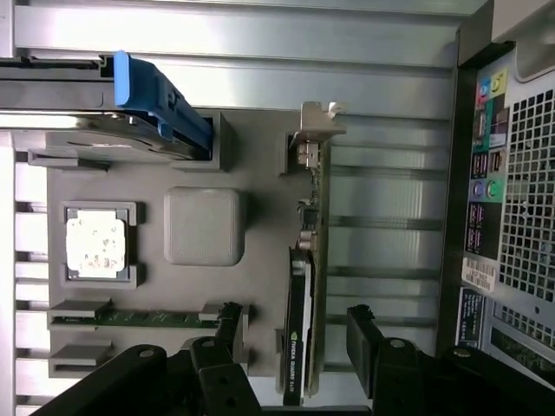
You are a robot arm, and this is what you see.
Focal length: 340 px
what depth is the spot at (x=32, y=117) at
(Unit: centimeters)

Looks like 11.5 centimeters.

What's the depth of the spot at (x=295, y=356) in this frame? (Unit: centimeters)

It's 19.4 centimeters away.

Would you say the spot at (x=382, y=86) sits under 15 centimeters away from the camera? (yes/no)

No.

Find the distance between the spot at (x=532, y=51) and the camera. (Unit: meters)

0.196 meters, roughly.

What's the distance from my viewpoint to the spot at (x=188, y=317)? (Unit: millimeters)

255 millimeters or so.

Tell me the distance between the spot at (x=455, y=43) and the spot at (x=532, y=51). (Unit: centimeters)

Best guess: 6.8 centimeters.

